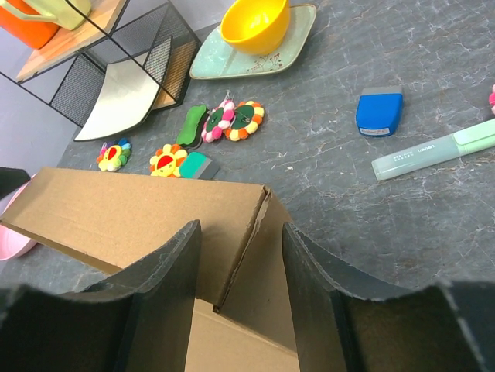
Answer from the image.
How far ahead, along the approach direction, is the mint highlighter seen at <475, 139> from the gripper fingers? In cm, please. The mint highlighter seen at <475, 139>: 11.8 cm.
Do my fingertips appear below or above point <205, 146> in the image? In the image, the fingertips are below point <205, 146>.
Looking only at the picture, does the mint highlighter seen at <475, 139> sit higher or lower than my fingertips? In the picture, the mint highlighter seen at <475, 139> appears higher than the fingertips.
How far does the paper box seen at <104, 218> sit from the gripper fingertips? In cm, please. That's about 10.2 cm.
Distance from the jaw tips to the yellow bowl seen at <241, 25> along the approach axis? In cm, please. I'd say 42.4 cm.
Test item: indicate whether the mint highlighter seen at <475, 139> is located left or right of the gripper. Right, as far as I can tell.
